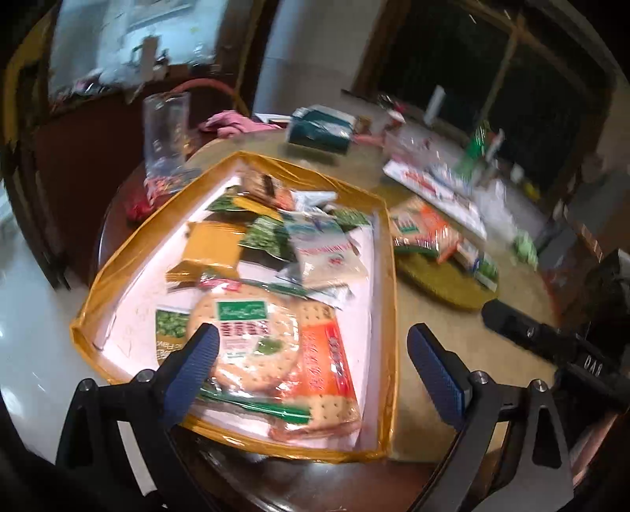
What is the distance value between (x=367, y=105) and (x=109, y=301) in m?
1.759

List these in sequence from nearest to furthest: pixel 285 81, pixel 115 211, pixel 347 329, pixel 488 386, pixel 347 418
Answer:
pixel 488 386 < pixel 347 418 < pixel 347 329 < pixel 115 211 < pixel 285 81

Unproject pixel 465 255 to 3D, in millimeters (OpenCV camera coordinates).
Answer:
(248, -8, 339)

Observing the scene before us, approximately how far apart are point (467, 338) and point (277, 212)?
0.999 ft

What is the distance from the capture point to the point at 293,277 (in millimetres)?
206

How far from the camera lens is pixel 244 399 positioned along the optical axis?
0.388ft

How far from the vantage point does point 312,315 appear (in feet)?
0.602

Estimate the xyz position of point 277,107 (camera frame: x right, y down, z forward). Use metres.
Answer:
(-0.276, -1.183, 1.603)

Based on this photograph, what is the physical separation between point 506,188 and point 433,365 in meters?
1.838

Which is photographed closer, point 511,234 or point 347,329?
point 347,329

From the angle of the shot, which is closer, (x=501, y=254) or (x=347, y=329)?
(x=347, y=329)

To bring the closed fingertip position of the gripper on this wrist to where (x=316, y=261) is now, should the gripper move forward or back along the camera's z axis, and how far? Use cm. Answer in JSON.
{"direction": "forward", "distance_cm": 6.2}

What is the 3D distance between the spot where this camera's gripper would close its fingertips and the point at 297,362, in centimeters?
3.0

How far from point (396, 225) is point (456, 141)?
1489 mm

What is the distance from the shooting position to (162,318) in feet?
0.466

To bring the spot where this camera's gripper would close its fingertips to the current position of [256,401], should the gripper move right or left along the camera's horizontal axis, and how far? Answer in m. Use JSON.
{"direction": "left", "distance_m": 0.032}

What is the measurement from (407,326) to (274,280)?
171 millimetres

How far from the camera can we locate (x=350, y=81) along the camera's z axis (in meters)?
1.330

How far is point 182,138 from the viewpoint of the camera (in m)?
0.335

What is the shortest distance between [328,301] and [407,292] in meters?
0.164

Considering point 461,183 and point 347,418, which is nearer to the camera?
point 347,418

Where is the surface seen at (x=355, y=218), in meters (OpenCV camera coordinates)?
(0.049, -0.048, 0.272)

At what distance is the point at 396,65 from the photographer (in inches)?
46.63

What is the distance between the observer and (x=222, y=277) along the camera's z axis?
0.161 m

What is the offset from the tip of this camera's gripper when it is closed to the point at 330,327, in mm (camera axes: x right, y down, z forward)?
(14, 17, 50)

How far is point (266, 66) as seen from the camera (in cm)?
139.3

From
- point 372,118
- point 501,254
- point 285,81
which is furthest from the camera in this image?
point 285,81
